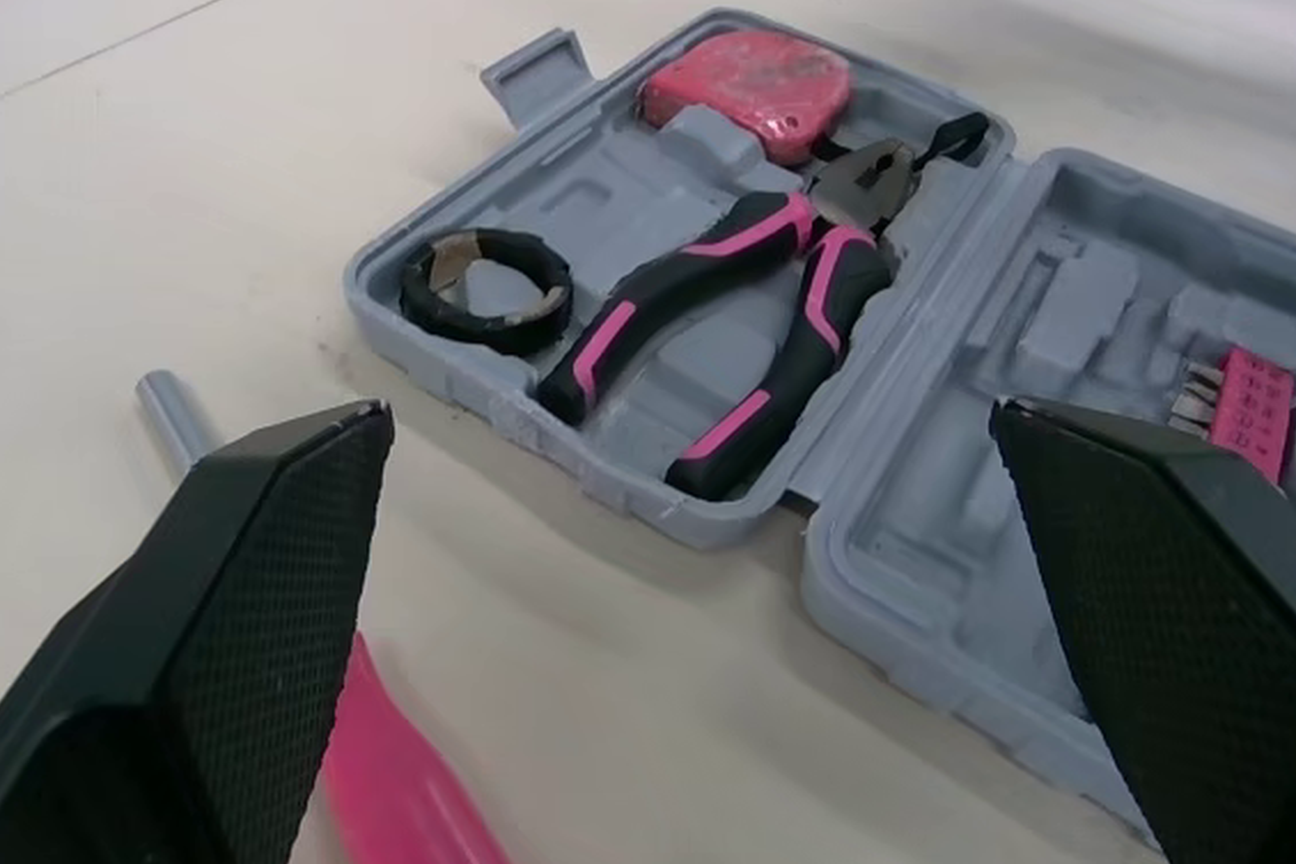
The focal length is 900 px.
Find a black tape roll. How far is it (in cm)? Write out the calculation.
Location: (441, 260)
Edge pixels: (402, 292), (572, 292)
Size in pixels = 572 - 402 = 170 px
Physical size ~ 4.2 cm
Depth = focal length * physical size / size in pixels = 900 * 4.2 / 170 = 22.2 cm
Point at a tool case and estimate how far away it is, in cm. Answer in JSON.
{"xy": [1070, 278], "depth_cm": 25.2}
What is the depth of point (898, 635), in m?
0.169
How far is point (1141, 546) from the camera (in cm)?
7.1
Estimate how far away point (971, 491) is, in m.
0.205
